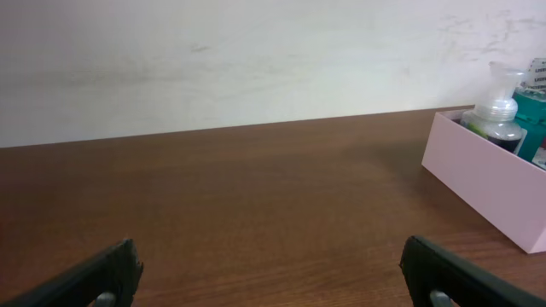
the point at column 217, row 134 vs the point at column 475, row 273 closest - The point at column 475, row 273.
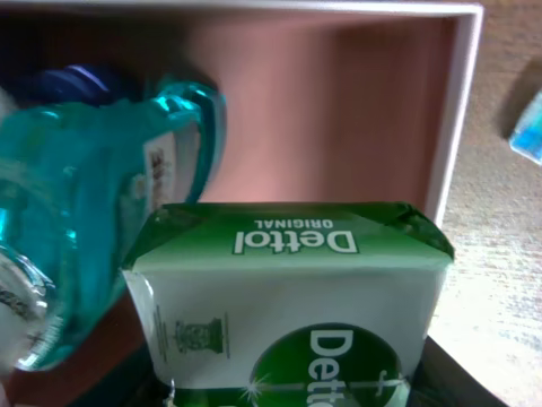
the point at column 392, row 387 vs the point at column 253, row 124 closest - The point at column 392, row 387.
